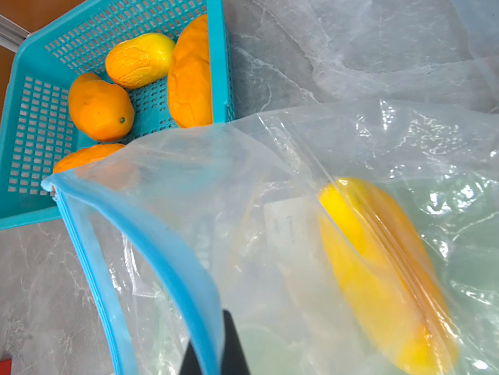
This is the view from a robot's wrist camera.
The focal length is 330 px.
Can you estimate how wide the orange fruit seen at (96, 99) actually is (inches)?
2.8 in.
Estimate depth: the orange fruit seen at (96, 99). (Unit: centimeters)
42.4 cm.
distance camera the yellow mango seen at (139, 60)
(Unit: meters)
0.430 m.
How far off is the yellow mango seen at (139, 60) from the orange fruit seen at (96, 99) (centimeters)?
7.2 cm.
